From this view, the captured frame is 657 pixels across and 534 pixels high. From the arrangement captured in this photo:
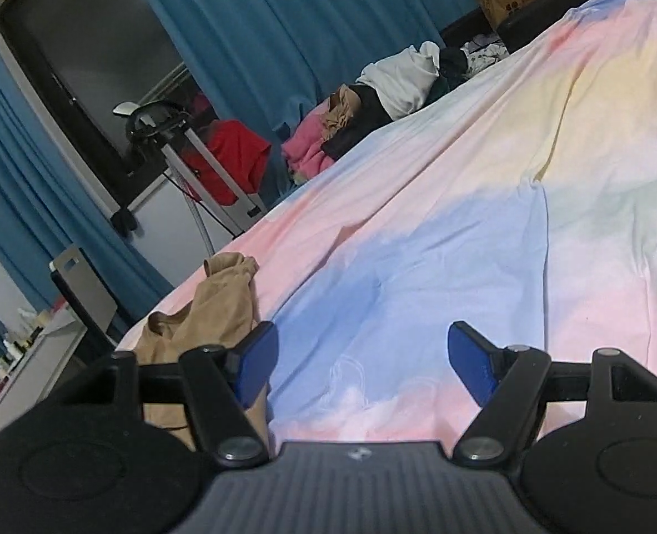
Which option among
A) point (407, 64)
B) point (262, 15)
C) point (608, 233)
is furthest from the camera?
point (262, 15)

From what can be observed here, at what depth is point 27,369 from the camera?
129.7 cm

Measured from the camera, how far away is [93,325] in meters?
1.438

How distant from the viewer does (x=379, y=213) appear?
1.816 feet

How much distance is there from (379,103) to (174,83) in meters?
1.116

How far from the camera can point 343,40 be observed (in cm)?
162.2

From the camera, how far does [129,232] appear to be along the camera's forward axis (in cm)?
193.5

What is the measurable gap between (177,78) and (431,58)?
4.214ft

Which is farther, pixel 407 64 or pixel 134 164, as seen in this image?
pixel 134 164

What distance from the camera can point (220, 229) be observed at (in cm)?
192.5

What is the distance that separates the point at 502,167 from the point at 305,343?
30.4 cm

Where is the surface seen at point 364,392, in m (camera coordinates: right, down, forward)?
(0.028, 0.105, 0.335)

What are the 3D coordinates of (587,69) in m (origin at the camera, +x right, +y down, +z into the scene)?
(0.365, -0.276, 0.453)

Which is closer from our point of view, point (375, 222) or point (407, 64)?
point (375, 222)

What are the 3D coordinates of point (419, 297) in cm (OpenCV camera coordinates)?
(8.5, 2.9, 38.0)

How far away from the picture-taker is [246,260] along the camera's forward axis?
619mm

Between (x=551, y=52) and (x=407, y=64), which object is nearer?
(x=551, y=52)

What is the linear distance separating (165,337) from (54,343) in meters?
1.291

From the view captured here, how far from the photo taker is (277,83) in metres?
1.654

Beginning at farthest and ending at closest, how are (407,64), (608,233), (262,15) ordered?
(262,15) > (407,64) > (608,233)

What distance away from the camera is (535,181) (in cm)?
38.8

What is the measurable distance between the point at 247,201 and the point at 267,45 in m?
0.696

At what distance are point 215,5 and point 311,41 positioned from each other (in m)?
0.462
